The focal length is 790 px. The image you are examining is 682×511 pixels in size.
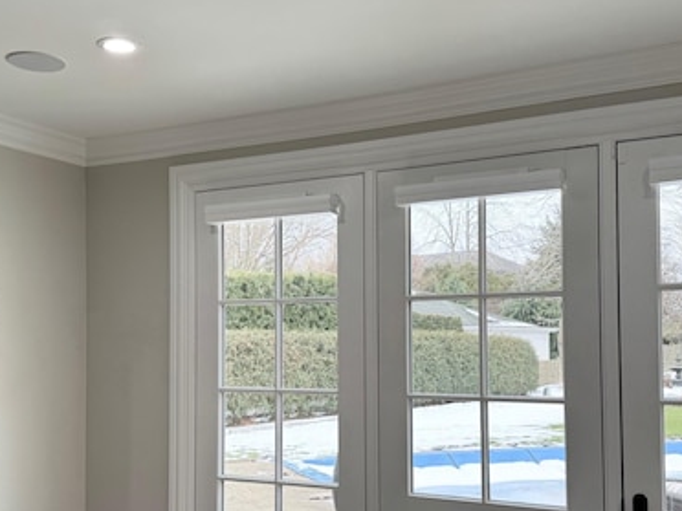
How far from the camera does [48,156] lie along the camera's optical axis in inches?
133

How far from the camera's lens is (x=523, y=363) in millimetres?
2669

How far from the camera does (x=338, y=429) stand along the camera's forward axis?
2.94m

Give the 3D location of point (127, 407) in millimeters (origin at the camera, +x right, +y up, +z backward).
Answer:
(-931, -663, -3377)

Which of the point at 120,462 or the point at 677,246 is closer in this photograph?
the point at 677,246

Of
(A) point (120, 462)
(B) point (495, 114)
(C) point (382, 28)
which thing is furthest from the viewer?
(A) point (120, 462)

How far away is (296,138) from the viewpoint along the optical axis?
312cm

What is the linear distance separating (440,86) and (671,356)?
3.89 ft

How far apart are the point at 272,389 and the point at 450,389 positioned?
0.74m

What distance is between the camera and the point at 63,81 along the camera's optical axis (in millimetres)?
2739

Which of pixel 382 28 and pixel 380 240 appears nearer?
pixel 382 28

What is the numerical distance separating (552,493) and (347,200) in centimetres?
128

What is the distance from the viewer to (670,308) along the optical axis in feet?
8.13

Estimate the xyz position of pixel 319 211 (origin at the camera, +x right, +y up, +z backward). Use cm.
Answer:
(-8, 16, -301)

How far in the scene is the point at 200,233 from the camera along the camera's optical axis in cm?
329

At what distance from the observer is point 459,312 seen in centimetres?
279

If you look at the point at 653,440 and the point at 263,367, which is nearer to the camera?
the point at 653,440

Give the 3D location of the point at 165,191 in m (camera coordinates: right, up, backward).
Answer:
(-0.75, 0.27, -3.38)

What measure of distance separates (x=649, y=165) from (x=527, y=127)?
1.37 ft

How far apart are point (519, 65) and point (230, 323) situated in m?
1.49

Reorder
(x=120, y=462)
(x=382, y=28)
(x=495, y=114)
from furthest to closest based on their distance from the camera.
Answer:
(x=120, y=462), (x=495, y=114), (x=382, y=28)

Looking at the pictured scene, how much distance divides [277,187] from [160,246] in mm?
620

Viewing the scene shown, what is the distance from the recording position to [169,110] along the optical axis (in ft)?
10.2
